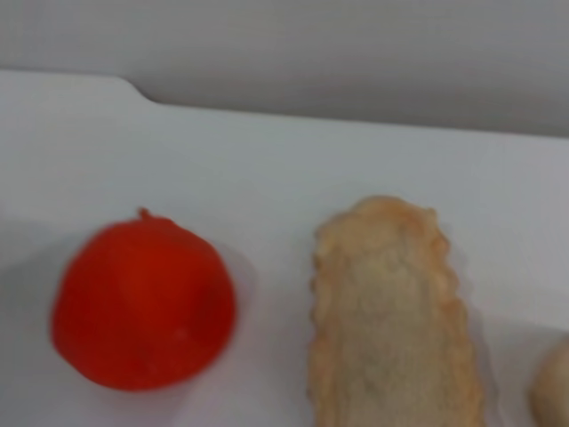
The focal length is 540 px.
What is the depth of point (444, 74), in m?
0.317
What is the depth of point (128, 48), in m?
0.397
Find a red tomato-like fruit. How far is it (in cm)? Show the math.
Location: (143, 318)
Opposite edges: (100, 384), (190, 232)
Size in the image = √((190 − 100)² + (384 − 232)²) = 177 px
Real size ≈ 8.6 cm
Depth = focal length × real size / size in the image = 540 × 8.6 / 177 = 26.2 cm
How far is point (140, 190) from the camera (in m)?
0.348
